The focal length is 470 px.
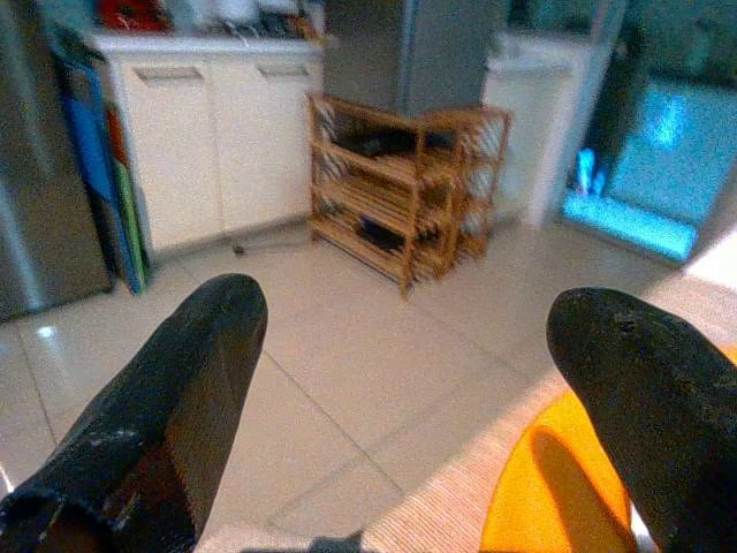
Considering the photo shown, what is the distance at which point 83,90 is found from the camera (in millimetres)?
1120

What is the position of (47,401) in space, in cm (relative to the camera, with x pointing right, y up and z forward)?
(-72.0, -29.0, 103.9)

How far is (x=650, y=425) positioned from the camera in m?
0.072

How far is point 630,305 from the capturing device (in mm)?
84

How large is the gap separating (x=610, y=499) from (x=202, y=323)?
136mm

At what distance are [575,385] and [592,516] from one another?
0.069 m

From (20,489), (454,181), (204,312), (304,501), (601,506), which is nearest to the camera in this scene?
(20,489)

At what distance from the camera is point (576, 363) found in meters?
0.094

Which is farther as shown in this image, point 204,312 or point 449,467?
point 449,467

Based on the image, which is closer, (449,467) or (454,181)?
(449,467)

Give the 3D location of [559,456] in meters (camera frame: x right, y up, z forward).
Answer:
(0.064, -0.063, 0.158)

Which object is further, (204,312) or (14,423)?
(14,423)

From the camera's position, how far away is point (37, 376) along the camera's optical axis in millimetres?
1097

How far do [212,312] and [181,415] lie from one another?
2.1 cm

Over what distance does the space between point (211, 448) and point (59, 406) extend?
1.197 meters

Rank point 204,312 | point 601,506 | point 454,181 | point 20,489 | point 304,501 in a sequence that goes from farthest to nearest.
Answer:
point 454,181
point 304,501
point 601,506
point 204,312
point 20,489

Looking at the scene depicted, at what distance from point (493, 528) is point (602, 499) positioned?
3.6 cm

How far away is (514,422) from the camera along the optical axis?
7.79 inches

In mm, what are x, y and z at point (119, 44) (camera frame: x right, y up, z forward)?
(-609, 554, 1128)

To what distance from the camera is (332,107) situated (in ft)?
4.990

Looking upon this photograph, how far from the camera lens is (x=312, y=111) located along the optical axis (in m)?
1.451

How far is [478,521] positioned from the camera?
6.16 inches

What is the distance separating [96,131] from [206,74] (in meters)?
0.335
